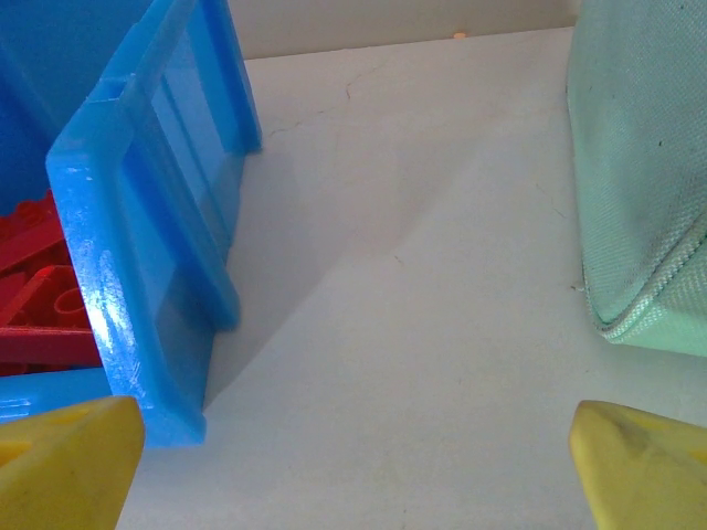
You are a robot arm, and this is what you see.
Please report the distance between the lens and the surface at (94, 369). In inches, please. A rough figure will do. Maybe 5 in.
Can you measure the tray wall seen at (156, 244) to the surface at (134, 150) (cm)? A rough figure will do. About 3 cm.
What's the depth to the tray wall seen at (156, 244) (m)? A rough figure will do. It's about 0.14 m away.
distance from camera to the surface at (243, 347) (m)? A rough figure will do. Approximately 0.19 m.
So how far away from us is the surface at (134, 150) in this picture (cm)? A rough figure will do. 12 cm, roughly.
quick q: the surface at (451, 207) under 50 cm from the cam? Yep.
